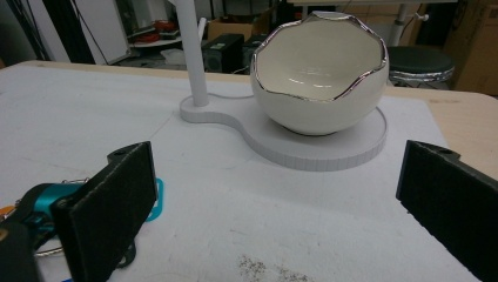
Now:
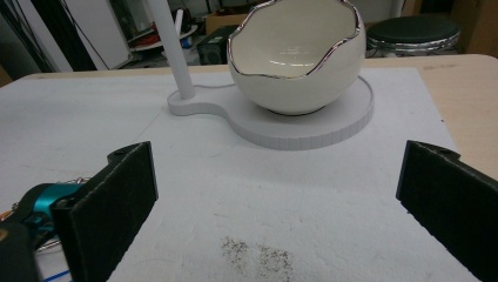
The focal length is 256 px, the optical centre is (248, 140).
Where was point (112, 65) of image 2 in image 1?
[109, 59]
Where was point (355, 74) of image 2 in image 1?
[374, 104]
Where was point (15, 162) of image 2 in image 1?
[15, 154]
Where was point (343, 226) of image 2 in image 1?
[361, 253]
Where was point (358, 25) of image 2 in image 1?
[385, 57]
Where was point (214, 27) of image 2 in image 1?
[217, 33]
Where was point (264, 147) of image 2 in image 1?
[279, 164]
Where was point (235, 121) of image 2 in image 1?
[251, 135]
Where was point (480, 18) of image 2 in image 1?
[470, 56]
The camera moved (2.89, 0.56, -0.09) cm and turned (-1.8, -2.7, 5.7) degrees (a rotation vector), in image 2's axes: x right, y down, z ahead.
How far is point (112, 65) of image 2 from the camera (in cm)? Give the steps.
Same point in image 1: (109, 59)
Lens distortion: small
Without the rotation = (109, 59) rotated by (1.8, 2.7, -5.7) degrees = (115, 66)
Shift in x = 115 - 112 = 3 px, too small to triangulate
Depth by eye ≈ 213.0 cm
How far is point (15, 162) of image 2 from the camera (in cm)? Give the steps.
Same point in image 1: (15, 154)
Lens distortion: small
Without the rotation = (15, 154) rotated by (1.8, 2.7, -5.7) degrees = (39, 167)
Shift in x = 39 - 15 = 24 px
Pixels from centre = 39 - 248 = -209 px
Depth = (focal length × move right - pixels from centre × move ahead) / shift = (256 × 2.89 - (-209) × (-0.09)) / 24 = (739.84 - 18.81) / 24 = 721.03 / 24 = 30.0 cm
